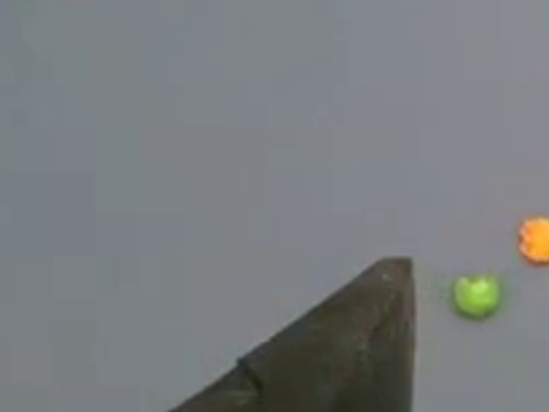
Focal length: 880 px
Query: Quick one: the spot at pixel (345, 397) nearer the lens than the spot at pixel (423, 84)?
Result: yes
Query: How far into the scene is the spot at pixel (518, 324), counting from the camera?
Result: The camera sees the spot at pixel (518, 324) at a depth of 28.2cm.
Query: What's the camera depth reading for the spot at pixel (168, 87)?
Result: The spot at pixel (168, 87) sits 35.1cm from the camera.
